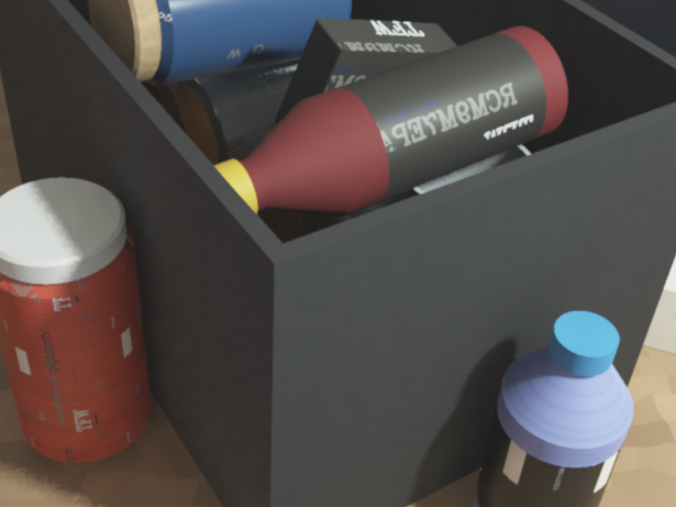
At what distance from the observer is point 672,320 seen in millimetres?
642

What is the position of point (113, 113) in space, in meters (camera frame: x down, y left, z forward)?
(-0.069, 0.111, 0.488)

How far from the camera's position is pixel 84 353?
19.88 inches

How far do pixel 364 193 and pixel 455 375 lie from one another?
0.103 meters

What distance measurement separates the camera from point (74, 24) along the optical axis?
1.652 feet

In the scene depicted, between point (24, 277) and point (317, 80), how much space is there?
0.180 metres

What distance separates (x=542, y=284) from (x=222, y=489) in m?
0.205

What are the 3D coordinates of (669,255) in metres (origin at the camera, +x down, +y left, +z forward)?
(0.001, -0.184, 0.552)

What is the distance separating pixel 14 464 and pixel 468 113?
321 millimetres

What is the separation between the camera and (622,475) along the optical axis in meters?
0.581

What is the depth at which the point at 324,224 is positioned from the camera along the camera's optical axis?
2.415 feet

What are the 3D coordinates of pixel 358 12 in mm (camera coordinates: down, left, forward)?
(-180, -16, 740)

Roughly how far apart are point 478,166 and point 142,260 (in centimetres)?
20.7

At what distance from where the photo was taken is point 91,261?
18.73 inches

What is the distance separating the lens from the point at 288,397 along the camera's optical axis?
1.411 ft

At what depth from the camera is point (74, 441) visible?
54.6 cm

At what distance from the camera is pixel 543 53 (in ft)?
1.702
